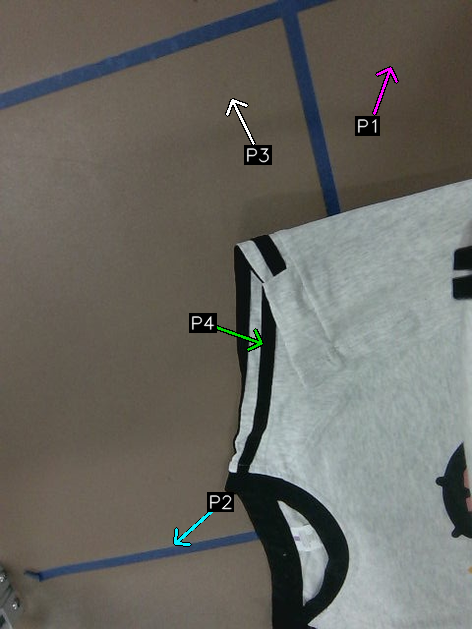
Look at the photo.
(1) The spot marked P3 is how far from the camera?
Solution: about 31.5 centimeters
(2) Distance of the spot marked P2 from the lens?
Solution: about 41.6 centimeters
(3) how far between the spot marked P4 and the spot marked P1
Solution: about 21.1 centimeters
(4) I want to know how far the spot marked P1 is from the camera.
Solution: about 30.3 centimeters
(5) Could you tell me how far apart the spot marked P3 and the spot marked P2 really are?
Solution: about 37.5 centimeters
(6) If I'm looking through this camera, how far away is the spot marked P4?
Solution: about 35.4 centimeters
